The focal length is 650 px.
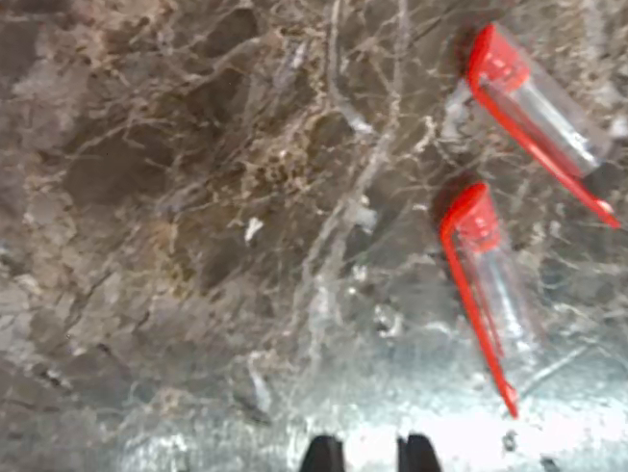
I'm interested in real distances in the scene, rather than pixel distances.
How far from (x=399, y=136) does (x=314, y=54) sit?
0.079ft

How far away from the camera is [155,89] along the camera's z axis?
0.411 ft

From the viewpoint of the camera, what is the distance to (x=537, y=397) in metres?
0.16

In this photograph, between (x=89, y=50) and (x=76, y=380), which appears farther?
(x=76, y=380)

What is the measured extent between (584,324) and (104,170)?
11.1 centimetres

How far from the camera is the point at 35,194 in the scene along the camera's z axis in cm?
12.9

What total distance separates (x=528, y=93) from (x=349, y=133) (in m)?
0.04

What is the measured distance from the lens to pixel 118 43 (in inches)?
4.79

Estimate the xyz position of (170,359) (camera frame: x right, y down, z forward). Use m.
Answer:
(-0.029, 0.022, 0.143)

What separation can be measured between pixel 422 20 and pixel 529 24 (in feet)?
0.08

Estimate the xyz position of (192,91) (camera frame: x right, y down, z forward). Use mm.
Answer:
(-24, -27, 126)

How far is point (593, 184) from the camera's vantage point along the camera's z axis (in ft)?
0.47

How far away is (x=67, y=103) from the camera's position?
0.12 metres

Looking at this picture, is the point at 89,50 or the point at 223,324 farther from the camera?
the point at 223,324

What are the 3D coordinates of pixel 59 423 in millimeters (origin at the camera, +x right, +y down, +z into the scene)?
(-51, 34, 145)

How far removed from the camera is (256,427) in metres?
0.15

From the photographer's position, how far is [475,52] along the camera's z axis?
12.5 cm

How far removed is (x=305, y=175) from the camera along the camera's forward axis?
13.4 cm

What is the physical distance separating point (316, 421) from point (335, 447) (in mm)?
56

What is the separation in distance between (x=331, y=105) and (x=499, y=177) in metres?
0.04
